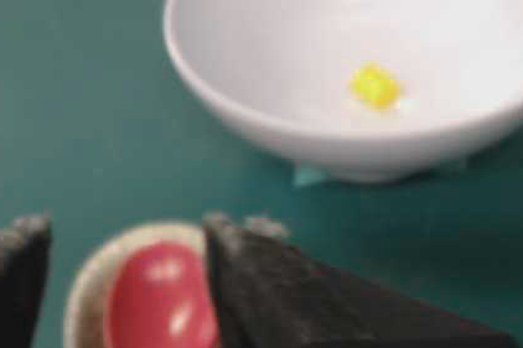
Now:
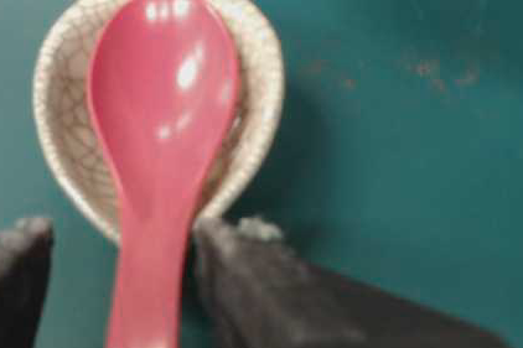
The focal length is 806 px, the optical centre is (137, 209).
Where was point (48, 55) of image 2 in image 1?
[75, 304]
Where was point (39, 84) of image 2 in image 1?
[68, 329]
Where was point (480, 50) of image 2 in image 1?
[427, 256]
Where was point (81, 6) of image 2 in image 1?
[100, 259]
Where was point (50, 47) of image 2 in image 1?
[76, 297]
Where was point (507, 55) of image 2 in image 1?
[450, 259]
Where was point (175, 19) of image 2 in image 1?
[170, 265]
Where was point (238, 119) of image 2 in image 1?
[220, 346]
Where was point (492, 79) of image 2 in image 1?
[436, 284]
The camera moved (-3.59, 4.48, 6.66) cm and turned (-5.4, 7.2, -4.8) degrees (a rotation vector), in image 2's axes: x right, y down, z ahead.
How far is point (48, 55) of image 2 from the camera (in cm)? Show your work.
In image 1: (75, 304)
Lens distortion: small
Corrected for the turn = (75, 304) rotated by (5.4, -7.2, 4.8) degrees = (-32, 219)
Shift in y = 219 − 55 = 164 px
Pixels from centre = 219 − 209 = 10 px
Depth = (focal length × move down − pixels from centre × move ahead) ÷ shift = (806 × 4.48 − 10 × 6.66) ÷ 164 = (3610.88 − 66.6) ÷ 164 = 3544.28 ÷ 164 = 21.6 cm
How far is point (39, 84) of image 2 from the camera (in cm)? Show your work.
In image 1: (68, 329)
Lens distortion: small
Corrected for the turn = (68, 329) rotated by (5.4, -7.2, 4.8) degrees = (-41, 243)
Shift in y = 243 − 84 = 159 px
Pixels from centre = 243 − 209 = 34 px
Depth = (focal length × move down − pixels from centre × move ahead) ÷ shift = (806 × 4.48 − 34 × 6.66) ÷ 159 = (3610.88 − 226.44) ÷ 159 = 3384.44 ÷ 159 = 21.3 cm
